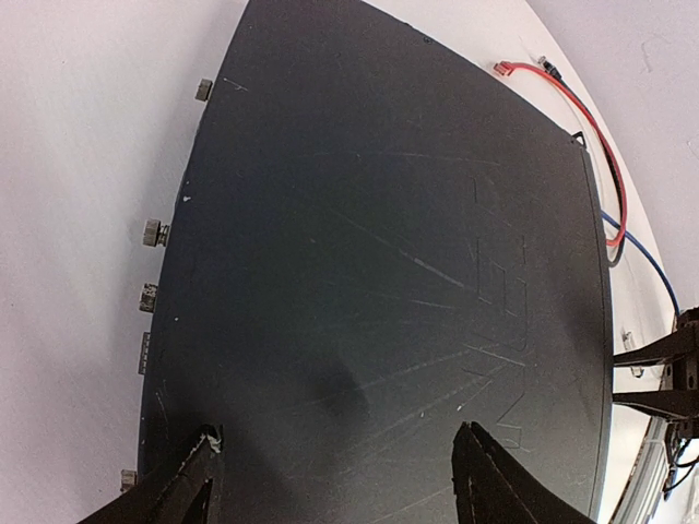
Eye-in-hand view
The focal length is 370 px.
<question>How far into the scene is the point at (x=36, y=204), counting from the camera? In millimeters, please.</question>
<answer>Around 111 mm</answer>
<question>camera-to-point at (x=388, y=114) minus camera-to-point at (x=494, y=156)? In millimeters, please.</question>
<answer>Around -29 mm</answer>
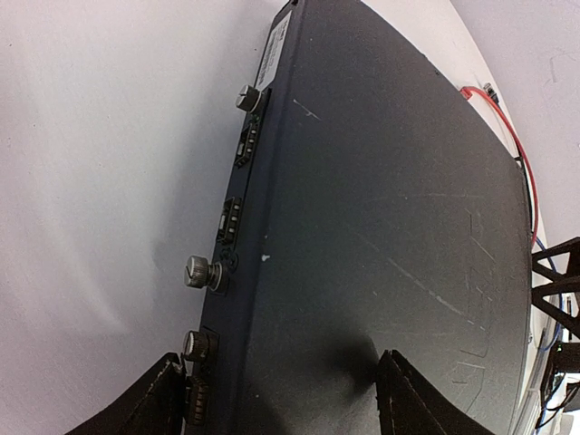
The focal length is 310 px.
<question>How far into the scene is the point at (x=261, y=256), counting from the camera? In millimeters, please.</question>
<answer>Around 78 mm</answer>
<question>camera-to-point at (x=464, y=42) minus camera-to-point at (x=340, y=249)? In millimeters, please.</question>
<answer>Around 266 mm</answer>
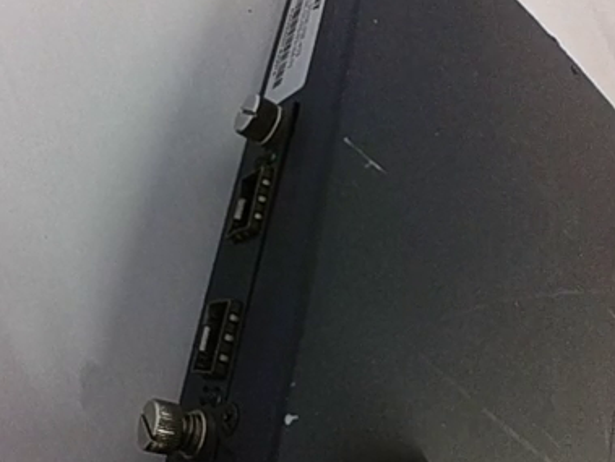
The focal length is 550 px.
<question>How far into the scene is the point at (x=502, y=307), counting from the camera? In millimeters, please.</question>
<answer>Around 121 mm</answer>
